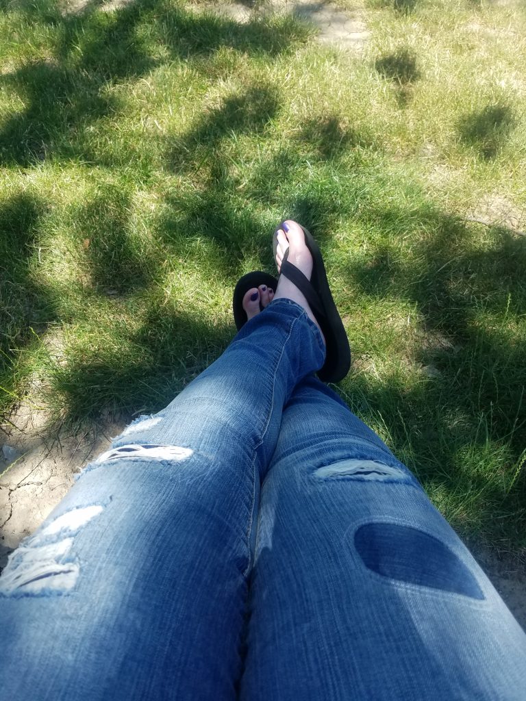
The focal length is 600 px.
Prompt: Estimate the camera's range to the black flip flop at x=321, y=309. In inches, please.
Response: 32.9in.

